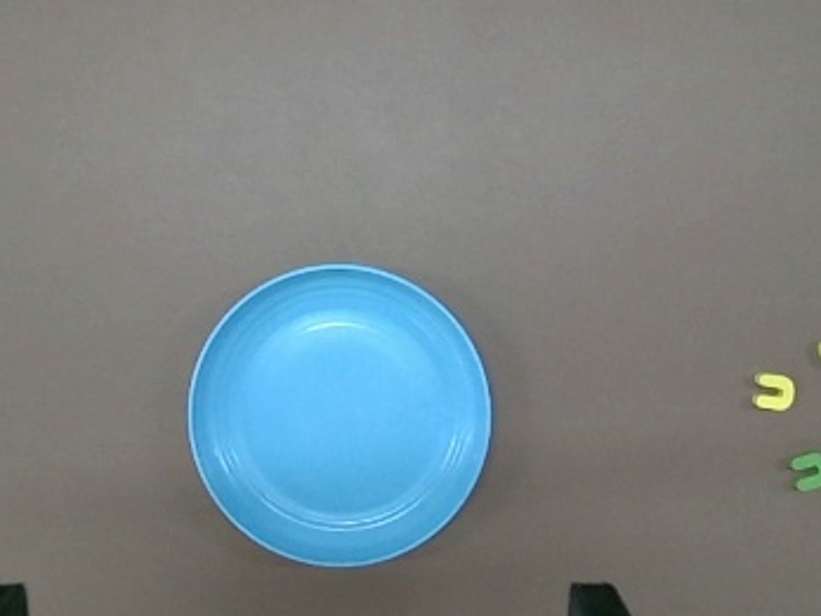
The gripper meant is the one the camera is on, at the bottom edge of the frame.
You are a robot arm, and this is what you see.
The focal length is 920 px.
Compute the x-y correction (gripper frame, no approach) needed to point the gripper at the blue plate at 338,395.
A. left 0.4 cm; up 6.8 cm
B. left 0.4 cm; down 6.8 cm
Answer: B
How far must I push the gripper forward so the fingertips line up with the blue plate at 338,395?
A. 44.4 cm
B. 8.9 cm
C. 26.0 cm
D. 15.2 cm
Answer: A
